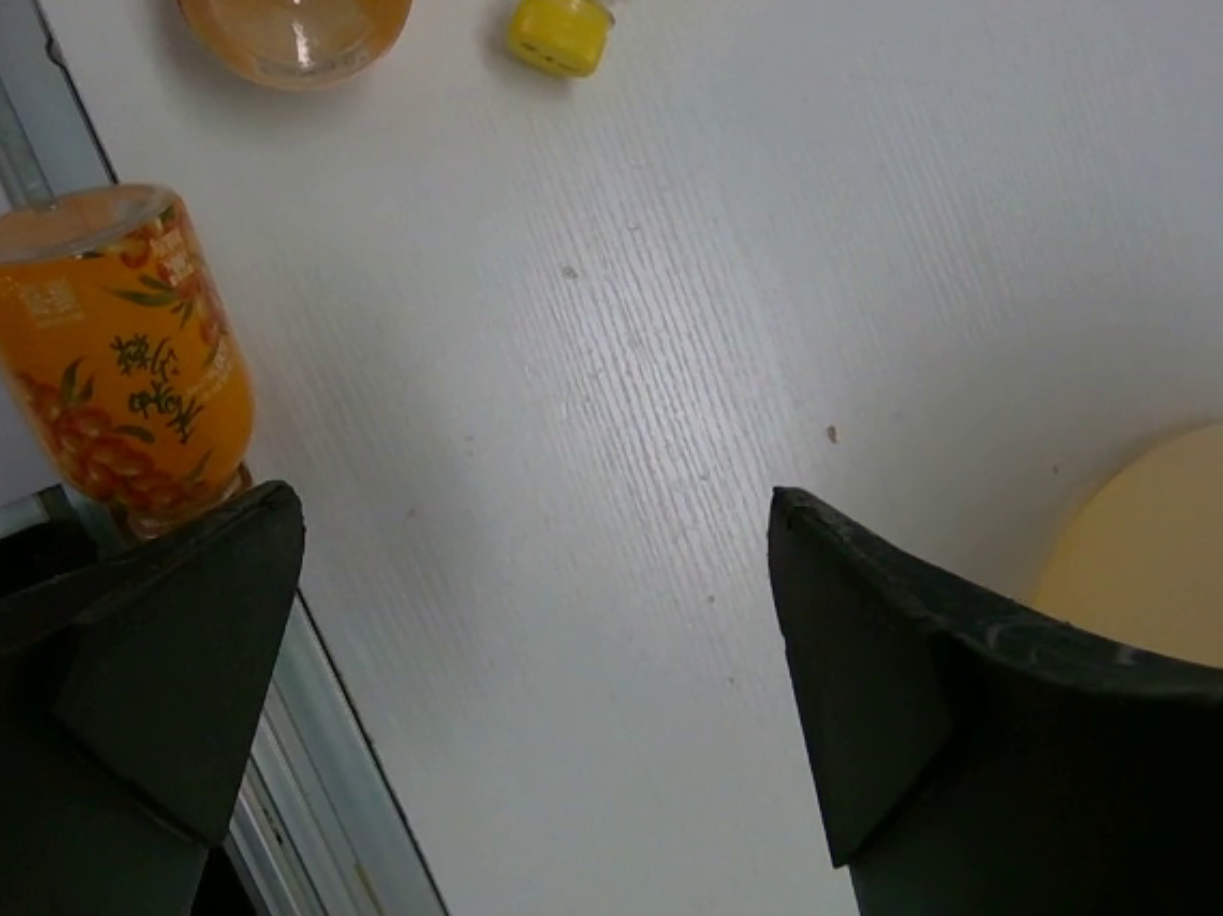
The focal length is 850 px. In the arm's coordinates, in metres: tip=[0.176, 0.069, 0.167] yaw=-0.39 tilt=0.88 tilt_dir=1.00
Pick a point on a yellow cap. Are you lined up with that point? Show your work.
Yellow cap: pixel (561, 26)
Spot straight below the gripper: (456, 443)
Error right in the picture ≈ 0.030 m
Error up in the picture ≈ 0.137 m
Picture right, in the arm's axes = (cos(yaw), sin(yaw)) = (cos(-0.39), sin(-0.39)) = (0.925, -0.380)
Picture up, in the arm's axes = (-sin(yaw), cos(yaw)) = (0.380, 0.925)
Move = error right × picture right + error up × picture up = 0.030 × (0.925, -0.380) + 0.137 × (0.380, 0.925) = (0.080, 0.115) m
New position = tip + move = (0.176, 0.069) + (0.080, 0.115) = (0.256, 0.184) m
Length of the move = √(0.080² + 0.115²) = 0.140 m
Lined up (within 0.02 m)? 0.140 ≥ 0.02, so no
